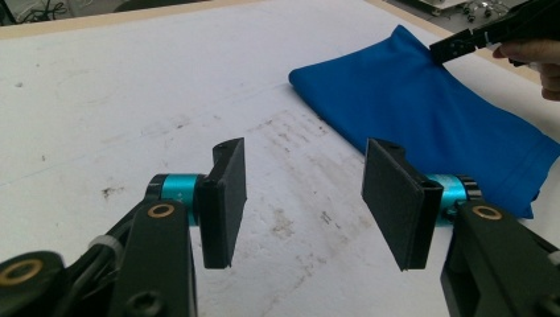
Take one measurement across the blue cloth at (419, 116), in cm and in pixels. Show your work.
Actual span: about 21.4 cm
Opposite edges: (340, 58), (532, 201)
Span in pixels = sqrt((532 - 340)^2 + (201 - 58)^2) = 239 px
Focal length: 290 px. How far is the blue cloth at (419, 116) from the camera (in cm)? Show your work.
Depth = focal length * actual span / span in pixels = 290 * 21.4 / 239 = 26.0 cm
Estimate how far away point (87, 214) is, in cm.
17.5
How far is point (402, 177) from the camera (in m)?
0.09
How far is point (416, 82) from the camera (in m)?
0.30
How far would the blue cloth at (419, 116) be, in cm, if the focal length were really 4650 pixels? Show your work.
Depth = focal length * actual span / span in pixels = 4650 * 21.4 / 239 = 416.4 cm
